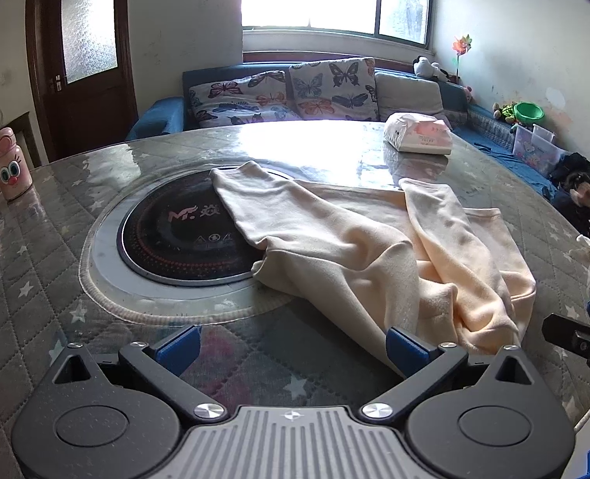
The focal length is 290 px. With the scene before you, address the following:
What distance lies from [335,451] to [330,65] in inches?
78.99

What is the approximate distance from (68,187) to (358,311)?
507 millimetres

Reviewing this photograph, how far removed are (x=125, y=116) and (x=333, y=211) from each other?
215.5 centimetres

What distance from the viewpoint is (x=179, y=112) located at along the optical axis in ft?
4.51

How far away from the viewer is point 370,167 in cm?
42.5

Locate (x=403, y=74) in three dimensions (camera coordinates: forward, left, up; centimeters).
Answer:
(192.7, -86.2, 133.2)

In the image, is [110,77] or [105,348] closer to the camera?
[105,348]

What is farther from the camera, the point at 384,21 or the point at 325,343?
the point at 384,21

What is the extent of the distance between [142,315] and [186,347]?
0.386ft

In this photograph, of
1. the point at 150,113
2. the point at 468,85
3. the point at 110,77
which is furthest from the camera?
the point at 468,85

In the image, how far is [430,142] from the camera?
0.48 meters

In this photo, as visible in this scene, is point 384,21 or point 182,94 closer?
point 182,94

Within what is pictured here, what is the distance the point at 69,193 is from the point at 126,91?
1748mm

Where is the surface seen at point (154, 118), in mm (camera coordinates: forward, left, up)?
(1164, 659, 582)

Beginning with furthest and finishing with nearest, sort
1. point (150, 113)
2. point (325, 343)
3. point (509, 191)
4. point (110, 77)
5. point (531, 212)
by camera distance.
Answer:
point (110, 77), point (150, 113), point (509, 191), point (531, 212), point (325, 343)

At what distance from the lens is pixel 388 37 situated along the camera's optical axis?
92.35 inches

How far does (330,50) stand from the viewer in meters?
2.26

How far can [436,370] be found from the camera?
7.3 centimetres

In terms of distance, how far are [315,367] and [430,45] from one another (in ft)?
11.49

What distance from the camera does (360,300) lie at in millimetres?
199

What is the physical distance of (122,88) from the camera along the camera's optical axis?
1.63 metres

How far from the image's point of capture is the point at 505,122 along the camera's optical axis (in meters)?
1.71

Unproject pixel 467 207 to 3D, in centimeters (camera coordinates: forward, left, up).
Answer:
(34.8, -23.9, 4.7)
